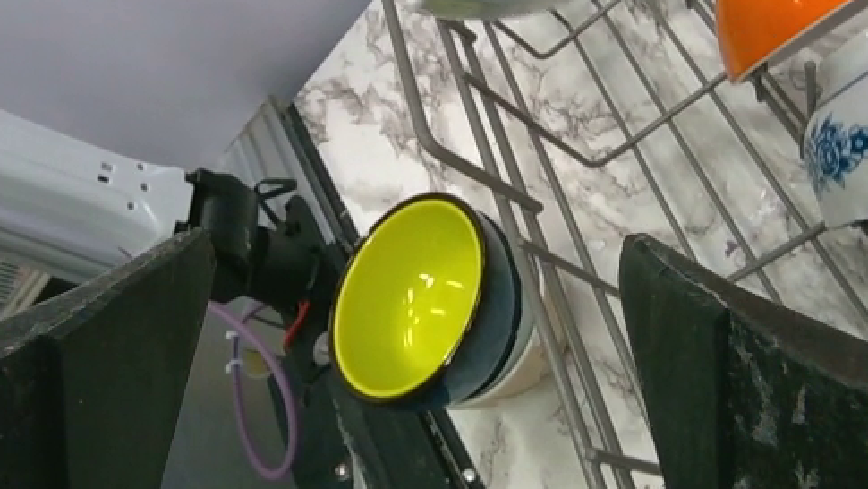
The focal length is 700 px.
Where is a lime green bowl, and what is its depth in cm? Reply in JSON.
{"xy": [407, 303], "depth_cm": 43.8}
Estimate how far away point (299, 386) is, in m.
0.59
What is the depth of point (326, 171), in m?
0.71
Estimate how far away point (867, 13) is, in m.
0.39
